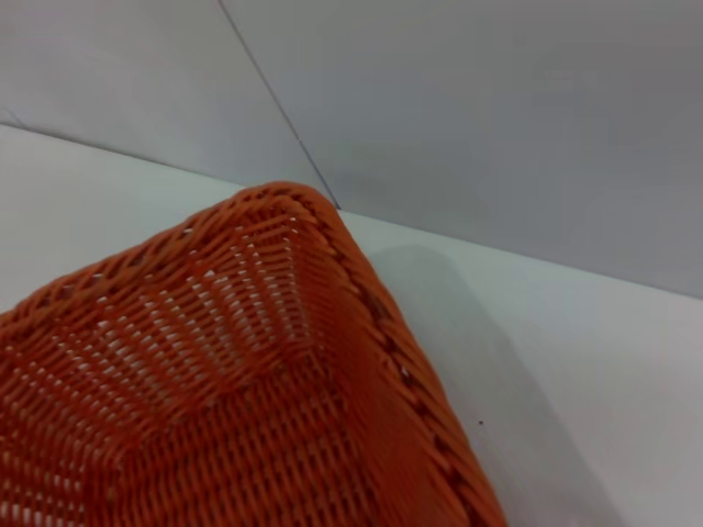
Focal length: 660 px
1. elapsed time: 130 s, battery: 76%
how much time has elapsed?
130 seconds have elapsed.
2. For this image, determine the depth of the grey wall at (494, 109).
300mm, roughly.
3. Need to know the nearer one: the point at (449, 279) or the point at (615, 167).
That would be the point at (615, 167).
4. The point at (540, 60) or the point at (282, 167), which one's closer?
The point at (540, 60), I think.
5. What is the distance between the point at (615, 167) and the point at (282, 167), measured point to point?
Approximately 223mm.
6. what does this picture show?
it shows part of an orange-red woven basket on a white surface in front of a pale grey wall.
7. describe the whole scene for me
an orange-red woven basket sits on a white surface, filling the lower left of the view and looking empty in the part that's visible. behind it are plain pale grey panels with a thin dark seam between them. the basket casts a soft shadow on the surface to its right.
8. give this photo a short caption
orange woven basket on a white surface
